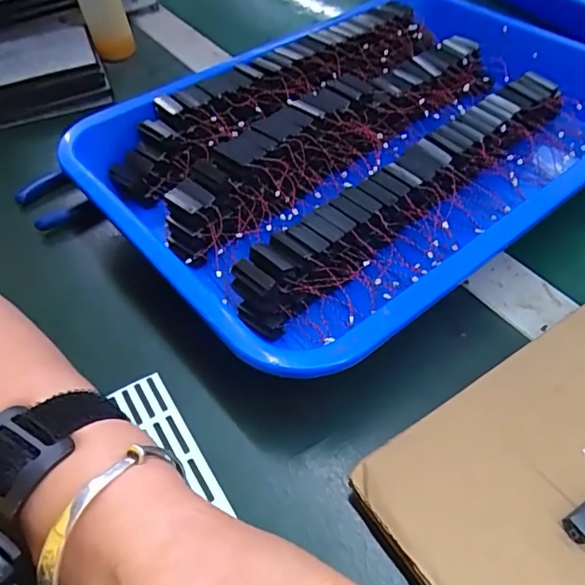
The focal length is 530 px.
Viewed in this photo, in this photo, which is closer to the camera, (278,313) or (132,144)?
(278,313)

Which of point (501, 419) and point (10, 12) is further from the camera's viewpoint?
point (10, 12)

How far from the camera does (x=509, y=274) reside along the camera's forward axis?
1.033 feet

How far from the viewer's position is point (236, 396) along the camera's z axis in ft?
0.936

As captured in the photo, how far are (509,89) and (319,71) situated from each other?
5.58 inches

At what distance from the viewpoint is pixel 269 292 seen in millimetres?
281

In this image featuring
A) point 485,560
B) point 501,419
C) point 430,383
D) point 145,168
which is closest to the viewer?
point 485,560

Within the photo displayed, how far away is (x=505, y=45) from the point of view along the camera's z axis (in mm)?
416

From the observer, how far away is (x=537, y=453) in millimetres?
227

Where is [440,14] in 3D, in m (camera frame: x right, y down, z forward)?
(0.129, -0.241, 0.467)

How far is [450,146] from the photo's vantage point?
0.340m

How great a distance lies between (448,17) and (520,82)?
0.401 ft

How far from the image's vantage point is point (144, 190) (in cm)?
37.0

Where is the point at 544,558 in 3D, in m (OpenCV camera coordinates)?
(0.100, 0.105, 0.200)

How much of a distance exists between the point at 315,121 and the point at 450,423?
21.3cm

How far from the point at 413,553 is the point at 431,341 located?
0.116 metres

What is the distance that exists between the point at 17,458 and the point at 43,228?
9.03 inches

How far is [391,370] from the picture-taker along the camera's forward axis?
28.1 cm

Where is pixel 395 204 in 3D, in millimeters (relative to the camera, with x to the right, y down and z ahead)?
(62, -52, 315)

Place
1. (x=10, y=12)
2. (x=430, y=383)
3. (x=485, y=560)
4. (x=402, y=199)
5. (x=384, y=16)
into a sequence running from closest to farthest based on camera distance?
(x=485, y=560), (x=430, y=383), (x=402, y=199), (x=384, y=16), (x=10, y=12)

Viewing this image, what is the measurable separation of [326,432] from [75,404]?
11.5cm

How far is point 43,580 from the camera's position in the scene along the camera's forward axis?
177 millimetres

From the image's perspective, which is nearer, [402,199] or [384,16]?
[402,199]
